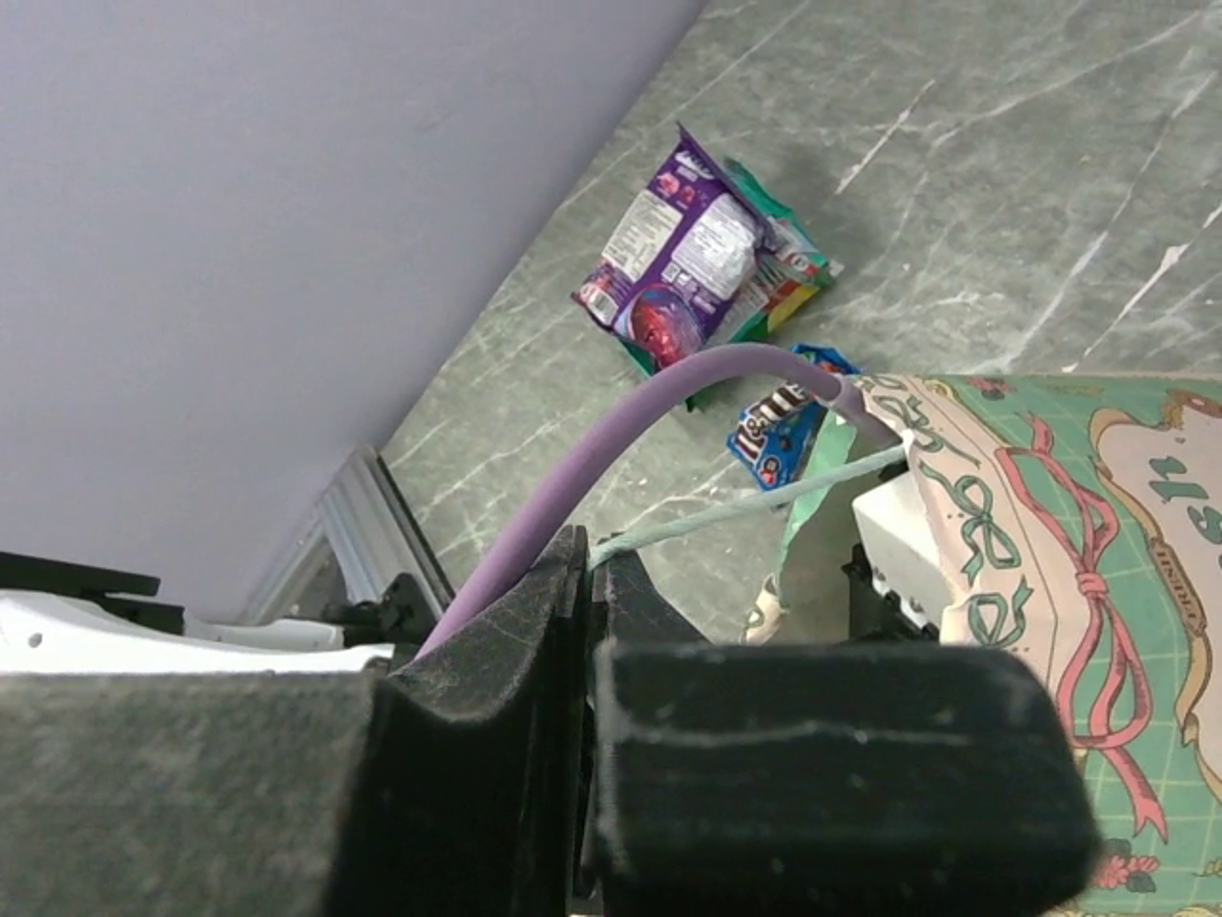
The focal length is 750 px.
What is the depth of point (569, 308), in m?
0.725
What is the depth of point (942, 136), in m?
0.540
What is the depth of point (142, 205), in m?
0.607
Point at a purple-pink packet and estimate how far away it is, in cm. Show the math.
Position in the image: (680, 253)
Opposite edges: (627, 339), (730, 178)
Span in the image = √((730 - 627)² + (339 - 178)²) = 191 px
Real span ≈ 13.4 cm
Distance from the camera = focal length · real span / span in the image = 750 · 13.4 / 191 = 52.6 cm
